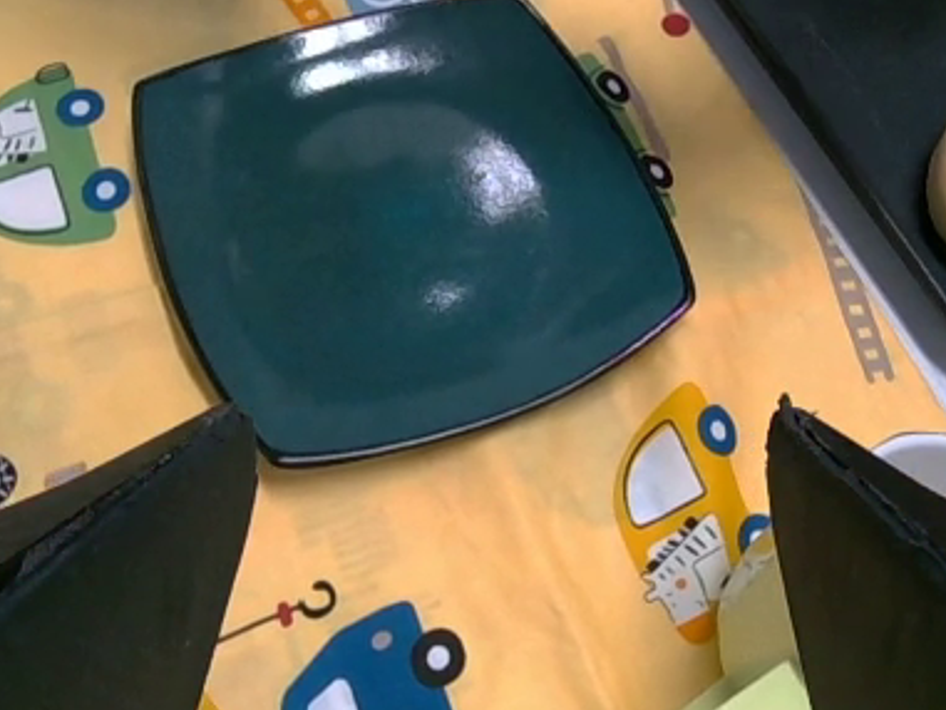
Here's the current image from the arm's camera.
Q1. To spot the black tray at (885, 21) near the end of an edge-to-edge sweep of the photo, should the sweep begin at the right or left edge?
1: left
2: right
A1. 1

Q2. The black tray at (885, 21) lands on which side, left or right, if the image is flipped side-to-side?
1: right
2: left
A2. 2

